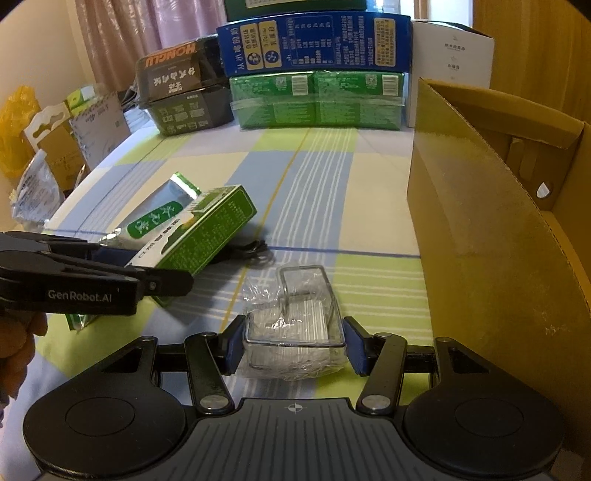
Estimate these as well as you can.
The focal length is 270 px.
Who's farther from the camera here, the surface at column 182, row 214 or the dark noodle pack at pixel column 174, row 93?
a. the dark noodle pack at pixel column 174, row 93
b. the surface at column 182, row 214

a

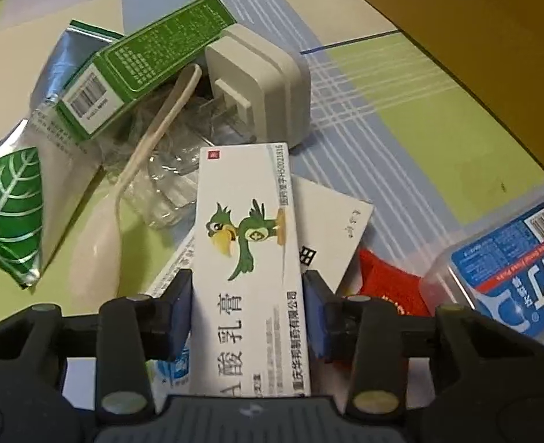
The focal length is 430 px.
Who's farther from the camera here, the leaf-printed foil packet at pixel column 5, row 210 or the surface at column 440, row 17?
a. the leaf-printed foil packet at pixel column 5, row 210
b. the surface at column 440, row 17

b

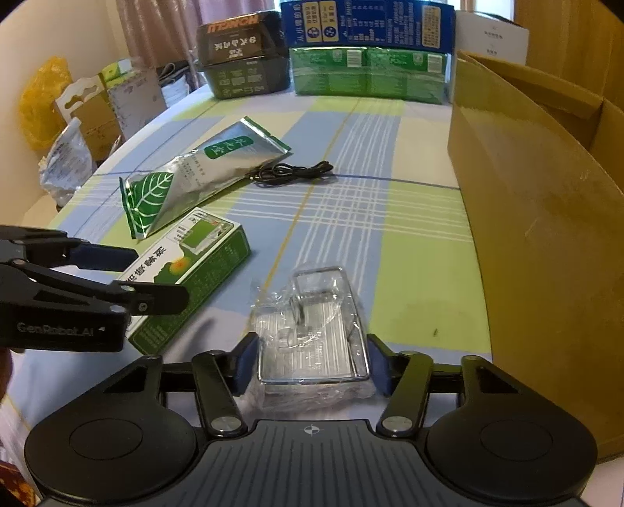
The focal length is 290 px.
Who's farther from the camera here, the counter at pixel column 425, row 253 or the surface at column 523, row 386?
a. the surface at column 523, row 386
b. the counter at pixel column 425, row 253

b

